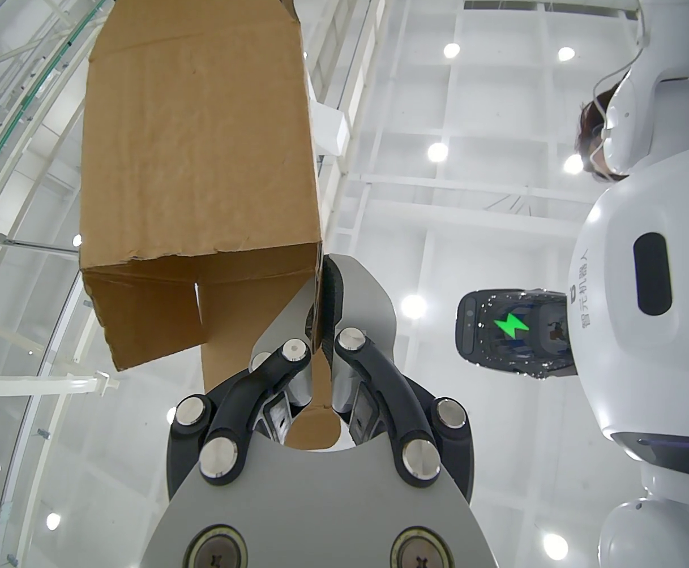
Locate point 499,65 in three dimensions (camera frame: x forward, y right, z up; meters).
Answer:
(3.646, 2.233, 3.161)

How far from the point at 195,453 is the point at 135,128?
0.358 ft

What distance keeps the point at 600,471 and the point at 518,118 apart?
4563 mm

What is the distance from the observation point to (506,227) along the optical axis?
133.66 inches

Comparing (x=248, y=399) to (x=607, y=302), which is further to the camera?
(x=607, y=302)

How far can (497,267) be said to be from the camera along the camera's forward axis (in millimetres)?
3509

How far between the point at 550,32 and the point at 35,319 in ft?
27.031

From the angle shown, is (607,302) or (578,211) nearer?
(607,302)

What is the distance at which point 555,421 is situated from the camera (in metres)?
3.260

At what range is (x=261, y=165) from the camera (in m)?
0.092

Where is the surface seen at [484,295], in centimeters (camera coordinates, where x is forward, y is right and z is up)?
(55.0, 27.6, -2.5)

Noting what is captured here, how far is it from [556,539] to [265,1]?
504.8 centimetres

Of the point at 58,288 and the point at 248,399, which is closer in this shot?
the point at 248,399

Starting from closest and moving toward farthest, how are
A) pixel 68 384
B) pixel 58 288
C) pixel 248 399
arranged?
pixel 248 399, pixel 68 384, pixel 58 288

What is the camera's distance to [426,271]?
12.083ft

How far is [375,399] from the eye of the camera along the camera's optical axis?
74mm

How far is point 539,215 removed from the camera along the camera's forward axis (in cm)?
337.4

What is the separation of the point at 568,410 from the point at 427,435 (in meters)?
4.426

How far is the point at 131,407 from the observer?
345.1 cm

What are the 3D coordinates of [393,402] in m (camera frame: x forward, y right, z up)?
(0.070, 0.011, -0.031)

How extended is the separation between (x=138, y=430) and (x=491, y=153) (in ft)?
19.562

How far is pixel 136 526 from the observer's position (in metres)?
3.164

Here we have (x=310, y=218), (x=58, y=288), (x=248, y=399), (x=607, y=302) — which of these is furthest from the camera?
(x=58, y=288)
